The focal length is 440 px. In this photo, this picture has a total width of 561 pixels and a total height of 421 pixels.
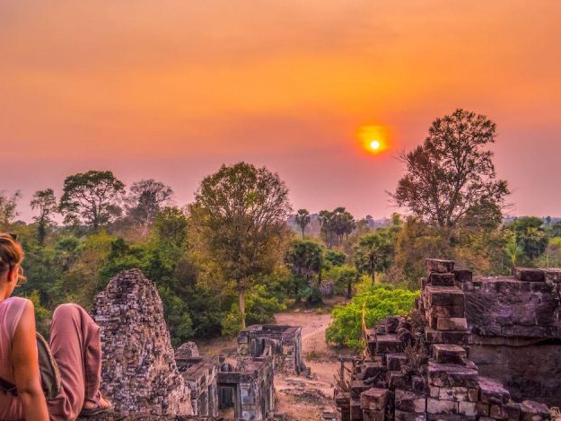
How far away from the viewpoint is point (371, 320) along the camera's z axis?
21.6m

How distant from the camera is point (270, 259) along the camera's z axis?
26.7 m

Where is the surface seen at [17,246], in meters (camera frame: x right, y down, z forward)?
(-1.53, 0.21, 2.58)

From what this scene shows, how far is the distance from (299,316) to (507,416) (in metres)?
30.7

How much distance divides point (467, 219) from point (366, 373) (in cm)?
2155

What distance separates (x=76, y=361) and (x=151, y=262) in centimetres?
2566

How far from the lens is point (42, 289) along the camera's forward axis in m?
29.5

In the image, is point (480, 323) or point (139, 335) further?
point (139, 335)

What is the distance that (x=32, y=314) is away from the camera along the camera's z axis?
2.39 m

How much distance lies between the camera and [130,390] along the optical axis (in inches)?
288

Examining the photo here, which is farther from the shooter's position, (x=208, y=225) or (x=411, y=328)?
(x=208, y=225)

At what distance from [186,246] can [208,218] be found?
5.48 metres

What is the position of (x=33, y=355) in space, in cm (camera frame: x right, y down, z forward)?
(-130, 76, 235)

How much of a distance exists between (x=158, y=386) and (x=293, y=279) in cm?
2967

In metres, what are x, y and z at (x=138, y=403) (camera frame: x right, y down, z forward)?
(-2.30, 3.14, 7.30)

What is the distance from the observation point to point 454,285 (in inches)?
219

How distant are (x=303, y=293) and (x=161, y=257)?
43.2 feet

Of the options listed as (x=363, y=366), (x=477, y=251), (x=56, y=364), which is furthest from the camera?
(x=477, y=251)

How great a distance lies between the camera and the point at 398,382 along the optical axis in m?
4.39

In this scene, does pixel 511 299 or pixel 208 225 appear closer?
pixel 511 299

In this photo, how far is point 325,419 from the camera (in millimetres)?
13274

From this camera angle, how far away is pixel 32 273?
29.7 m

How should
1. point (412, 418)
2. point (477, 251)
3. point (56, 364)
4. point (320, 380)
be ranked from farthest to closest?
point (477, 251) → point (320, 380) → point (412, 418) → point (56, 364)
